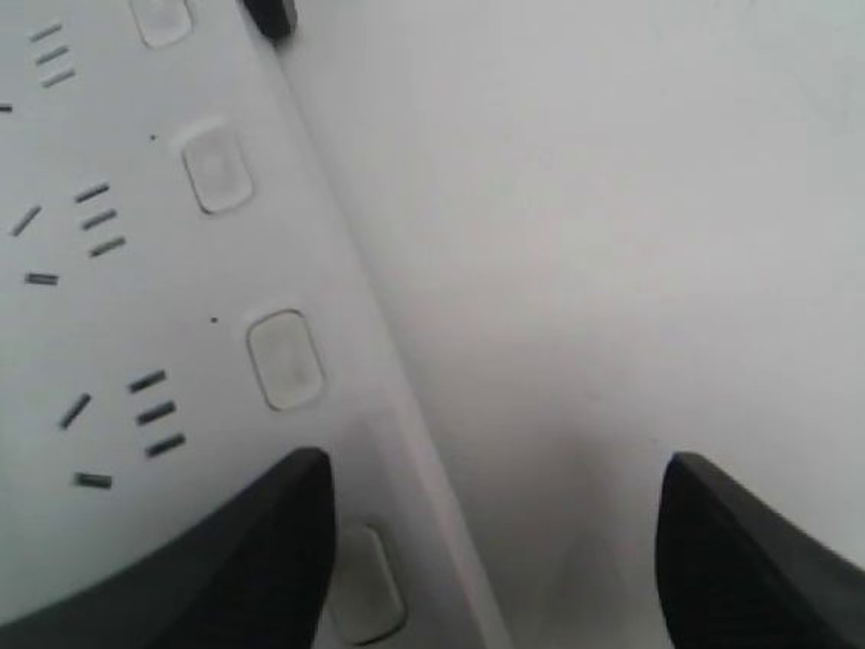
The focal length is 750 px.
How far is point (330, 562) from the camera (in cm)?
11.8
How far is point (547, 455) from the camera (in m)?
0.149
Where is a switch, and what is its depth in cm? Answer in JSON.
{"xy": [367, 582], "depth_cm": 12.3}
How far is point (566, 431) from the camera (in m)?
0.150
